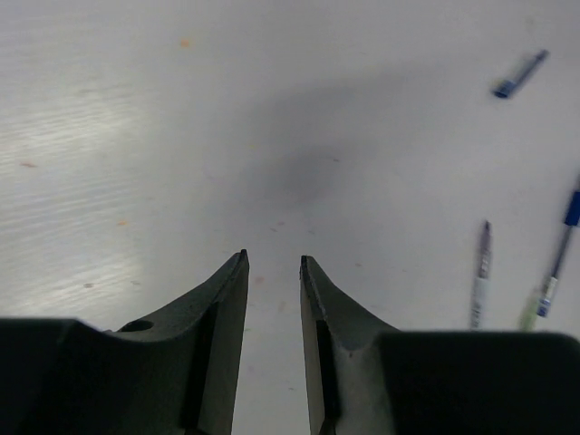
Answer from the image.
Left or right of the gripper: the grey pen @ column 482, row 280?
Right, as far as I can tell.
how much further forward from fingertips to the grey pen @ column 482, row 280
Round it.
About 7 cm along the axis.
